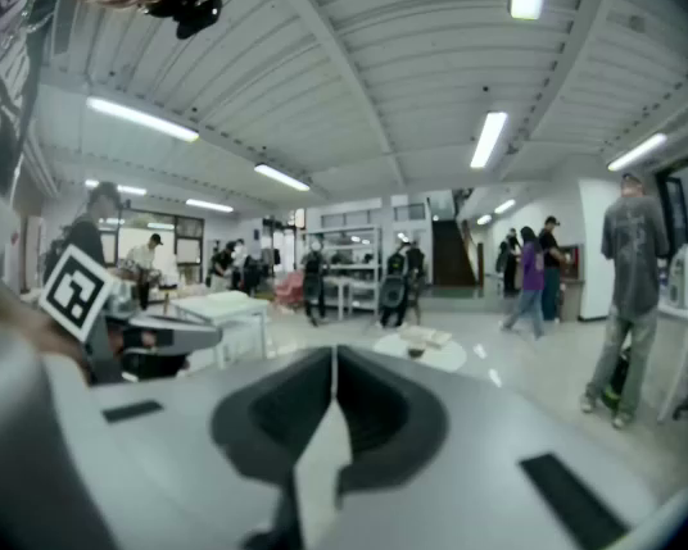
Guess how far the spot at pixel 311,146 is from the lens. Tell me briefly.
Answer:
Somewhere near 2.52 m.
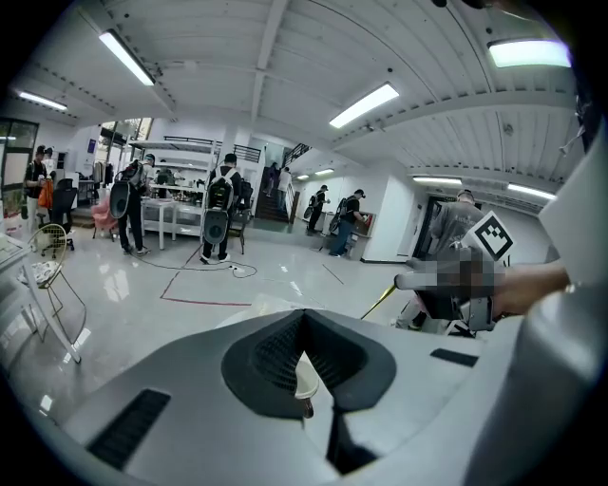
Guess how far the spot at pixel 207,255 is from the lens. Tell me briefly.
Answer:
Somewhere near 1.92 m.
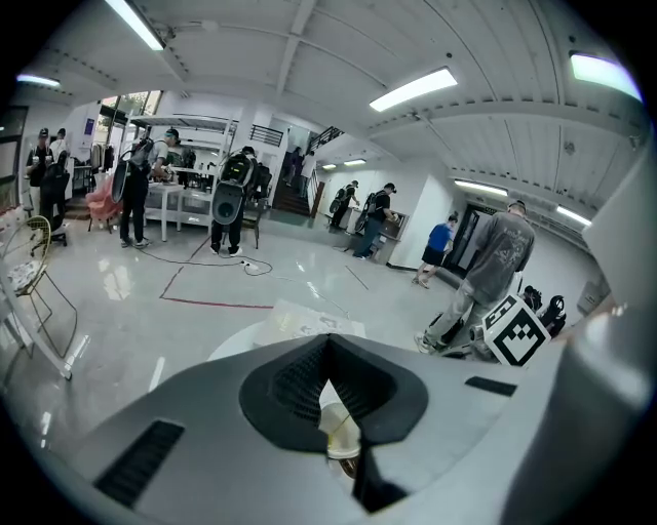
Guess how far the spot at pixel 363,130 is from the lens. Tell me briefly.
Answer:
Somewhere near 2.74 m.
